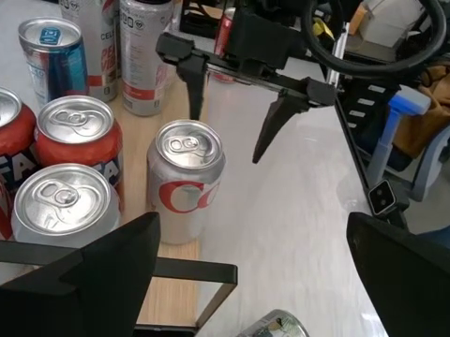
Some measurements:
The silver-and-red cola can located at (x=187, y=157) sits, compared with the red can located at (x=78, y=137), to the right in the photo.
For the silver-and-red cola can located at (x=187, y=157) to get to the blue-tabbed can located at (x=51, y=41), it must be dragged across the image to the left.
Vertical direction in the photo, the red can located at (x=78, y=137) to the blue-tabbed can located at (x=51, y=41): up.
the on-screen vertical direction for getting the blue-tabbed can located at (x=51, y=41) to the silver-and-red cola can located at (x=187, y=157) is down
